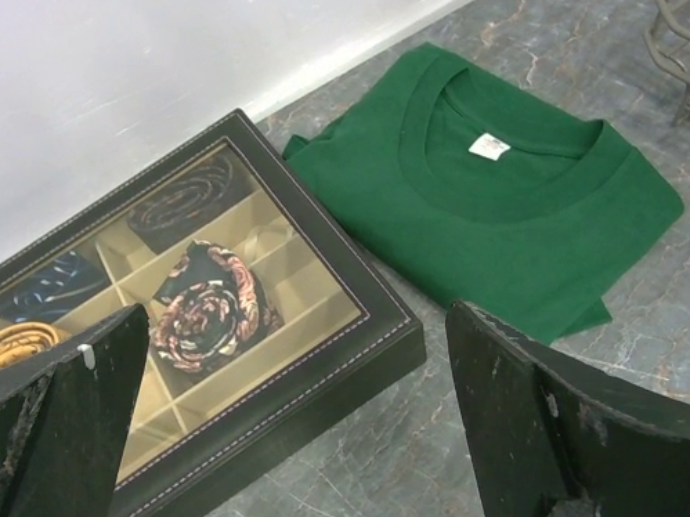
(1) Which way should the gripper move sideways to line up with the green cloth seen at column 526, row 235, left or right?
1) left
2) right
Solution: 2)
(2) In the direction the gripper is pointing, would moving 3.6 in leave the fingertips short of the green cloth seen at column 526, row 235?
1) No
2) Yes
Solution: 2)
